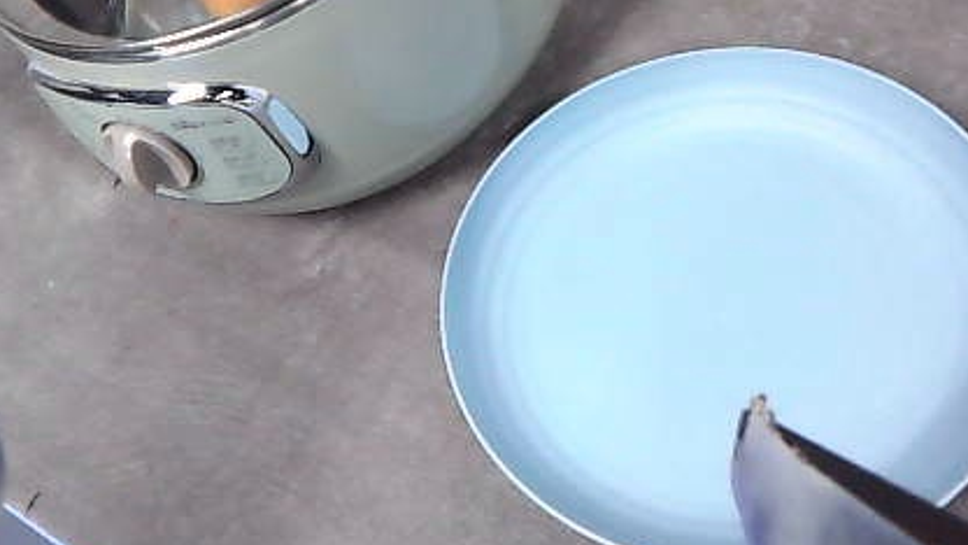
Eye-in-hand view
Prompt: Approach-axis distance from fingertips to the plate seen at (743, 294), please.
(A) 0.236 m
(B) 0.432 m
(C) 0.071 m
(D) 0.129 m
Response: A

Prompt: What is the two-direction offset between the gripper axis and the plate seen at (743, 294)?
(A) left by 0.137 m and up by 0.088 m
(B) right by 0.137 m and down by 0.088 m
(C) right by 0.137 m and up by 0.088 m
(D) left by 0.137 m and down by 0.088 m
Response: B

